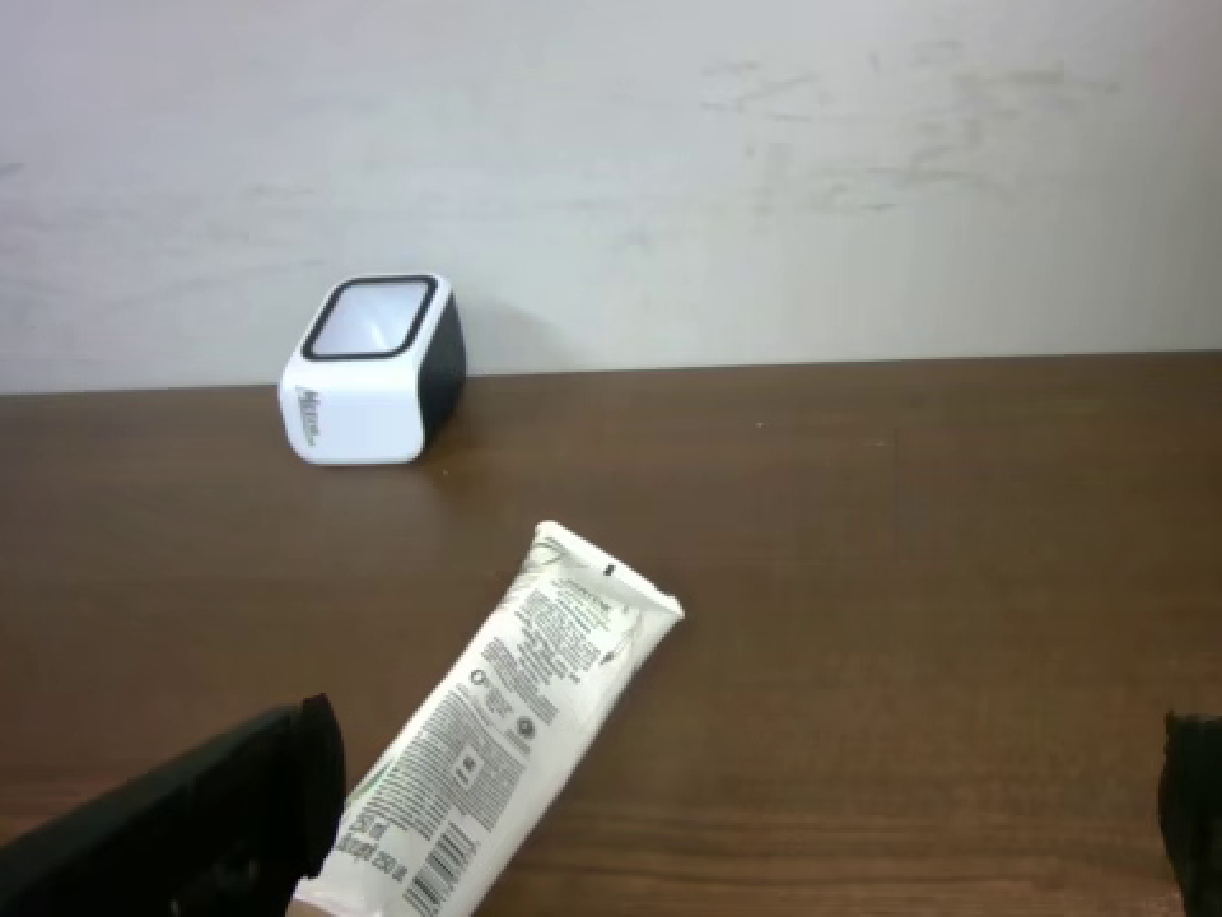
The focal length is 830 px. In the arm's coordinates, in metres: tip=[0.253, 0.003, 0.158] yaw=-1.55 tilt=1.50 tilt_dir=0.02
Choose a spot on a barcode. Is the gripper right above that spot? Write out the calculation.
Barcode: pixel (436, 880)
Going straight down, the gripper lands: below the picture
Offset right in the picture: about -0.095 m
Offset up in the picture: about 0.081 m
Picture right, in the arm's axes = (cos(yaw), sin(yaw)) = (cos(-1.55), sin(-1.55)) = (0.021, -1.000)
Picture up, in the arm's axes = (-sin(yaw), cos(yaw)) = (1.000, 0.021)
Move = offset right * picture right + offset up * picture up = -0.095 * (0.021, -1.000) + 0.081 * (1.000, 0.021) = (0.079, 0.097) m
Target = tip + move = (0.253, 0.003) + (0.079, 0.097) = (0.332, 0.100) m
Distance to move = sqrt(0.079^2 + 0.097^2) = 0.125 m
Lined up (within 0.02 m)? 0.125 >= 0.02, so no
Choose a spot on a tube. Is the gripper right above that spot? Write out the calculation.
Tube: pixel (464, 780)
Going straight down, the gripper lands: below the picture
Offset right in the picture: about -0.094 m
Offset up in the picture: about 0.110 m
Picture right, in the arm's axes = (cos(yaw), sin(yaw)) = (cos(-1.55), sin(-1.55)) = (0.021, -1.000)
Picture up, in the arm's axes = (-sin(yaw), cos(yaw)) = (1.000, 0.021)
Move = offset right * picture right + offset up * picture up = -0.094 * (0.021, -1.000) + 0.110 * (1.000, 0.021) = (0.108, 0.096) m
Target = tip + move = (0.253, 0.003) + (0.108, 0.096) = (0.361, 0.099) m
Distance to move = sqrt(0.108^2 + 0.096^2) = 0.144 m
Lined up (within 0.02 m)? 0.144 >= 0.02, so no
